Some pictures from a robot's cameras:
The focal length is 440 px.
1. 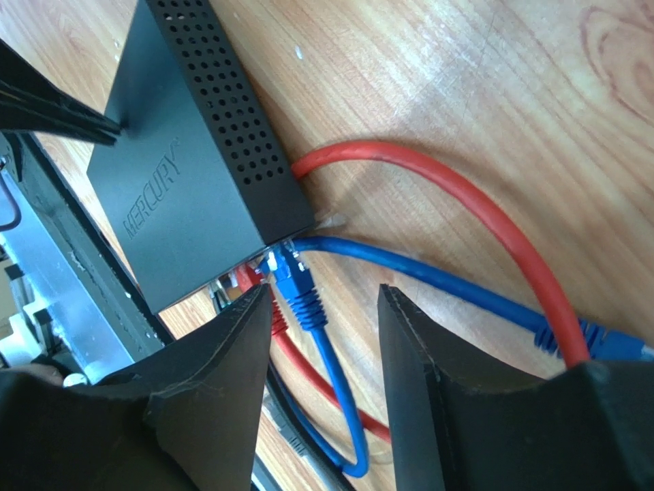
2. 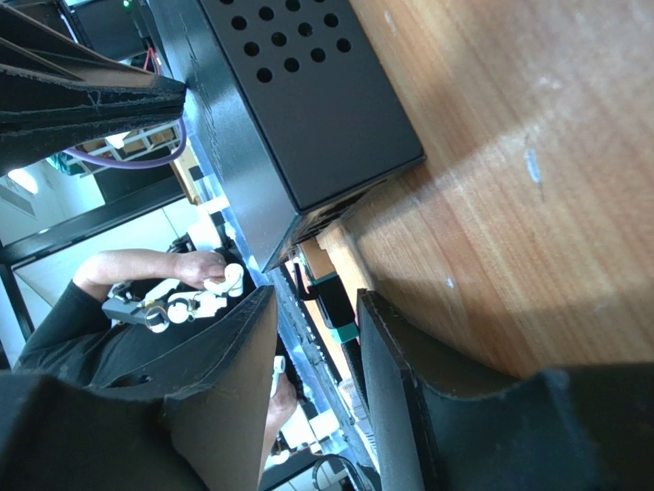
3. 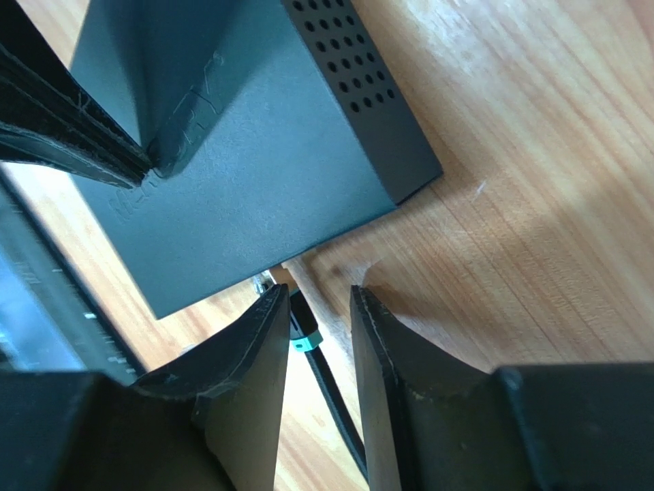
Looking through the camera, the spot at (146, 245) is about 18 cm away.
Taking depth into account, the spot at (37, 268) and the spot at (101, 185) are 28 cm apart.
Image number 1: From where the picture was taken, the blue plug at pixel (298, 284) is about 17 cm away.
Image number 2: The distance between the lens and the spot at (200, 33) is 8 cm.
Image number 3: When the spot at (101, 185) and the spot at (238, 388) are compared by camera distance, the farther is the spot at (101, 185).
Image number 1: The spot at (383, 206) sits 15 cm from the camera.
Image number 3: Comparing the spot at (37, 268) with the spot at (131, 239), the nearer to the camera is the spot at (131, 239).
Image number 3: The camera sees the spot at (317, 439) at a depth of 21 cm.
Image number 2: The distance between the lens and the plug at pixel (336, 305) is 14 cm.
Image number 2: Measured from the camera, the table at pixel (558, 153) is 5 cm away.
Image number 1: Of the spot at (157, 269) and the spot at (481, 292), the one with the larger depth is the spot at (157, 269).
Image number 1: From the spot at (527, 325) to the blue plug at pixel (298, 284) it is 8 cm.
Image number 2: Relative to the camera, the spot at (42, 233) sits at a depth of 396 cm.
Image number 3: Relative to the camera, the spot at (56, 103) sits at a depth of 11 cm.
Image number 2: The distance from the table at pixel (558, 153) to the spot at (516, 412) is 3 cm.
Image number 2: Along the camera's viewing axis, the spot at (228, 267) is 99 cm out.
